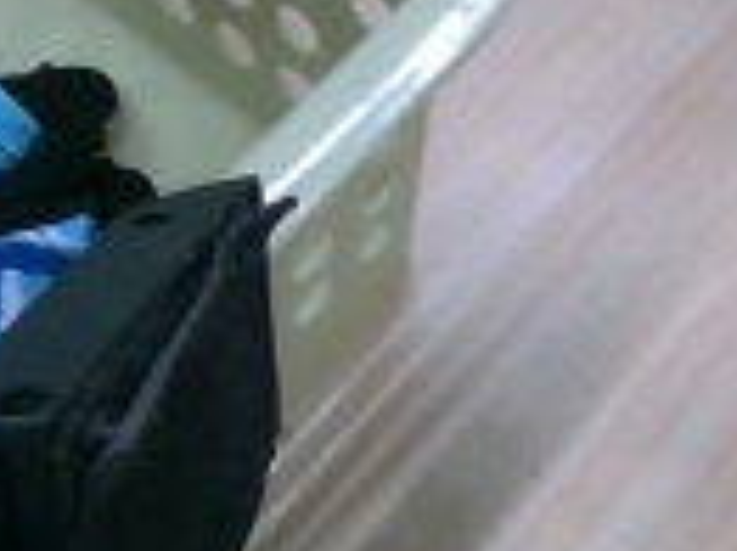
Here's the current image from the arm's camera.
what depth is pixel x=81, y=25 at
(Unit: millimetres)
251
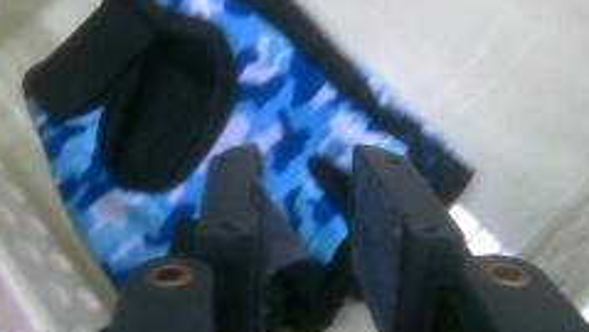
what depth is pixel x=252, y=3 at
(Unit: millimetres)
175
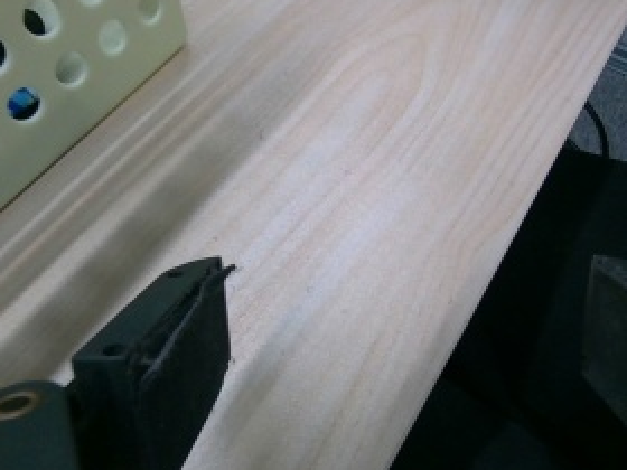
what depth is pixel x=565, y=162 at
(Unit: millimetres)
293
